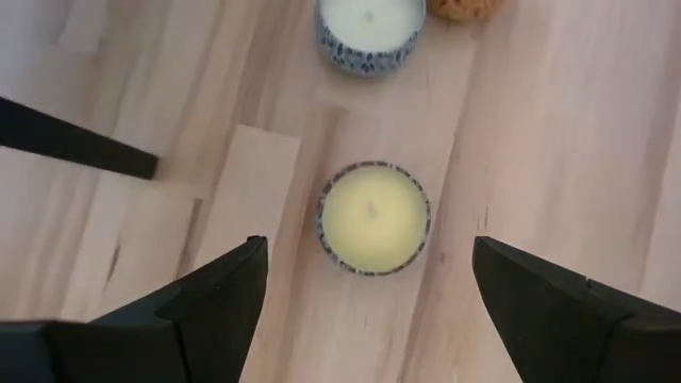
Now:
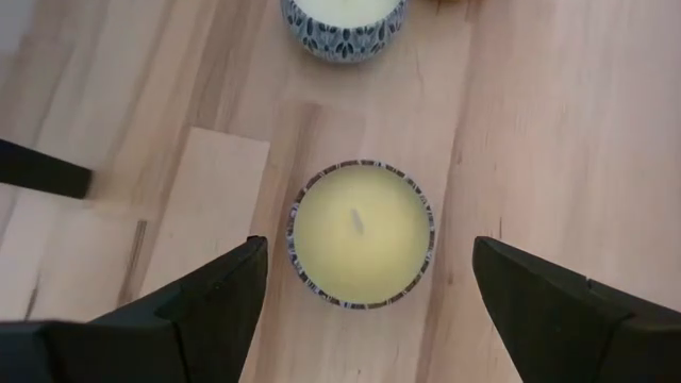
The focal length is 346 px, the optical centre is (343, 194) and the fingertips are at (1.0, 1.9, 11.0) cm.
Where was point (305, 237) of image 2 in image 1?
[331, 221]
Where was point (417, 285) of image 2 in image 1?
[415, 260]
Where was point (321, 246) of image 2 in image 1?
[343, 228]
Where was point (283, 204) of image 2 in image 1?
[311, 192]
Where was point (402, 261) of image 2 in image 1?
[404, 242]
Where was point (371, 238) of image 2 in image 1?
[381, 224]
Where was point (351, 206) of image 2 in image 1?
[367, 199]
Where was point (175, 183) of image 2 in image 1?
[224, 170]
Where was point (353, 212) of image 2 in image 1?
[368, 203]
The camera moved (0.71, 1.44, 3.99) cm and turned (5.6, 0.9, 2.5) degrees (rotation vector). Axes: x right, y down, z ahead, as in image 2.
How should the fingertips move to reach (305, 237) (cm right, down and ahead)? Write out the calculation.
Match in image 1: (331, 221)
Lens distortion: small
With the camera's turn undone = (331, 221) rotated by (-5.6, -0.9, -2.5) degrees = (327, 256)
Parallax in x = 327 - 305 = 22 px
Pixels from centre = 327 - 343 = -16 px
Depth = (focal length * move right - pixels from centre * move ahead) / parallax = (346 * 0.71 - (-16) * 3.99) / 22 = (245.66 - (-63.84)) / 22 = 309.5 / 22 = 14.1 cm
Right of the camera = (x - centre x) * depth / focal length = (305 - 343) * 14.1 / 346 = -1.5 cm
Down from the camera = (y - centre y) * depth / focal length = (237 - 194) * 14.1 / 346 = 1.8 cm
From the fingertips = (right, down, depth) - fingertips = (-1.5, 1.8, 14.1) - (1.0, 1.9, 11.0) = (-2.5, -0.1, 3.1) cm
Between the fingers? no
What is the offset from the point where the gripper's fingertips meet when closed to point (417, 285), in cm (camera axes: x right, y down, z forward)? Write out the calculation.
Match in image 1: (415, 260)
Lens distortion: small
With the camera's turn undone = (415, 260) rotated by (-5.6, -0.9, -2.5) degrees = (415, 292)
Parallax in y = 292 - 285 = 7 px, too small to triangulate
Depth by eye: about 17.0 cm
Right of the camera = (x - centre x) * depth / focal length = (417 - 343) * 17.0 / 346 = 3.6 cm
Down from the camera = (y - centre y) * depth / focal length = (285 - 194) * 17.0 / 346 = 4.5 cm
From the fingertips = (right, down, depth) - fingertips = (3.6, 4.5, 17.0) - (1.0, 1.9, 11.0) = (2.6, 2.6, 6.0) cm
Between the fingers? no
